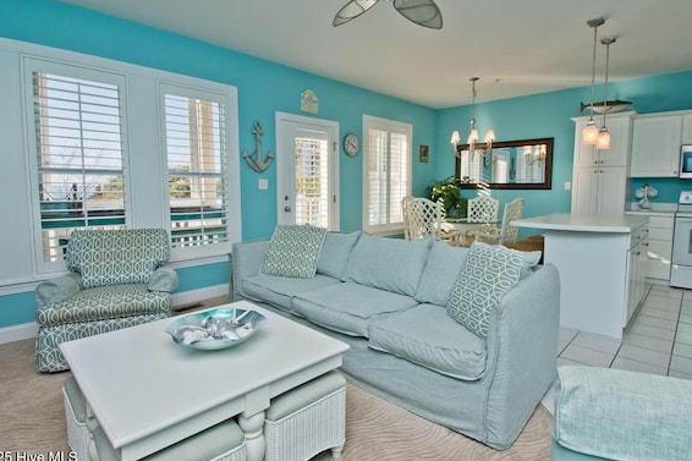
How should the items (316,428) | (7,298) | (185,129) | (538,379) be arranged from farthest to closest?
(185,129) → (7,298) → (538,379) → (316,428)

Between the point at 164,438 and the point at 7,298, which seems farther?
the point at 7,298

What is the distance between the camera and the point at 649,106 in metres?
4.70

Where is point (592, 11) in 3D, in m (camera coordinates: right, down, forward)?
(2.00, -1.78, 2.94)

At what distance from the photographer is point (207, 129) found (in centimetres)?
389

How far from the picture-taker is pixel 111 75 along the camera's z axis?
3248mm

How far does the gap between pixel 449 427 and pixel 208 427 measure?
1.16 metres

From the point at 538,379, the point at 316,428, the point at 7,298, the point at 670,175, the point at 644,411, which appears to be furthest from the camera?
the point at 670,175

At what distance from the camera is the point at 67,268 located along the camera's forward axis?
3022 millimetres

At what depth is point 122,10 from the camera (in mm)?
3105

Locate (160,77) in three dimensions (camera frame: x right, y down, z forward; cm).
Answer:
(-172, -142, 351)

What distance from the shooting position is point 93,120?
3187mm

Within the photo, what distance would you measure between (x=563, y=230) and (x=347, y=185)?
9.74ft

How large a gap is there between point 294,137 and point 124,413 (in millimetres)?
3820

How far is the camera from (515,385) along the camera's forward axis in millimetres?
1734

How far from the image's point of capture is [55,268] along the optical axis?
123 inches

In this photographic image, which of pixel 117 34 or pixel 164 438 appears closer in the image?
pixel 164 438

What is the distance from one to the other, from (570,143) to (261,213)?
447 cm

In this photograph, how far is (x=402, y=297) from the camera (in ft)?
8.22

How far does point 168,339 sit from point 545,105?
583 cm

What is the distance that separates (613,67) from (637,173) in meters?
1.34

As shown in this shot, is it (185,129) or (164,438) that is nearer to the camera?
(164,438)

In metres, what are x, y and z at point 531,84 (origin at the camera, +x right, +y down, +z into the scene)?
(2.59, -2.03, 5.11)
